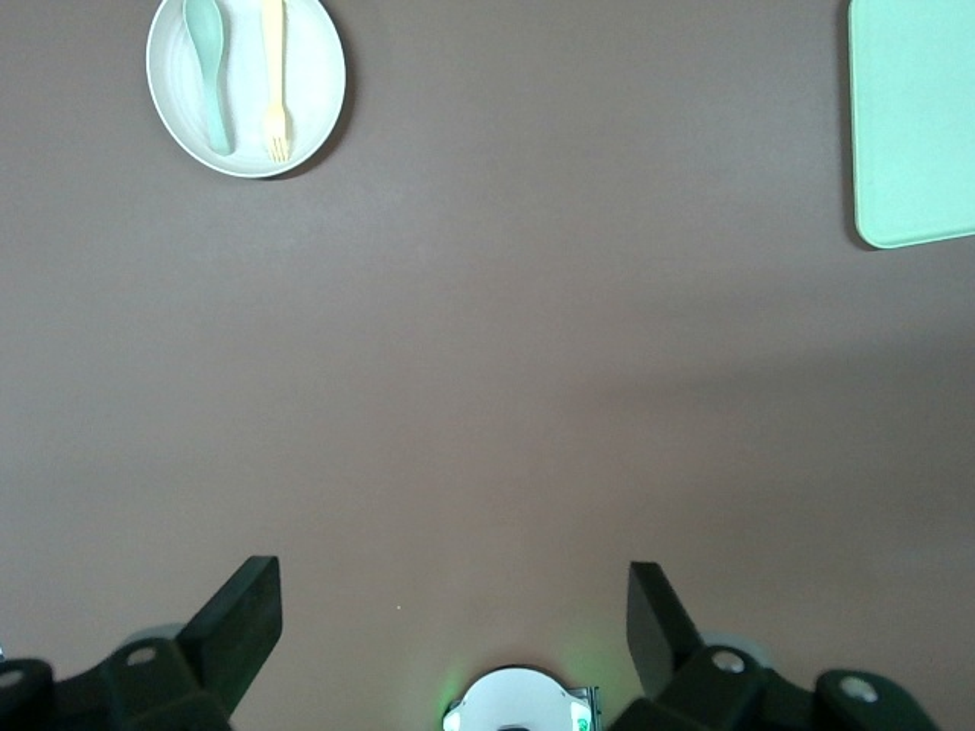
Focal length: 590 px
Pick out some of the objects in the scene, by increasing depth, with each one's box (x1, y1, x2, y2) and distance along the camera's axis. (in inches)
- mint green tray: [850, 0, 975, 248]; 22.7 in
- white plate: [146, 0, 346, 178]; 23.4 in
- teal spoon: [183, 0, 232, 155]; 23.7 in
- beige fork: [262, 0, 289, 163]; 23.9 in

